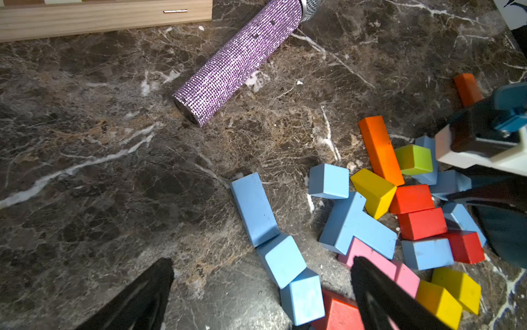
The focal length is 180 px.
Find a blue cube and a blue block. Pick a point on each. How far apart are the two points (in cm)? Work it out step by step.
Blue cube: pixel (328, 176), depth: about 18.8 cm
Blue block: pixel (260, 226), depth: about 17.3 cm
Offset in the image plane: about 8.1 cm
Depth offset = 18.8 - 17.3 = 1.5 cm
Distance = sqrt(offset in the image plane^2 + depth offset^2) = sqrt(8.1^2 + 1.5^2) = 8.2 cm
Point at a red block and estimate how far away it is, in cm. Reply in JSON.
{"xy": [421, 223], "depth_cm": 22.4}
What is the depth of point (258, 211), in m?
0.176
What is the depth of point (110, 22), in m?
0.184
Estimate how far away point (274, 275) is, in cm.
15.2
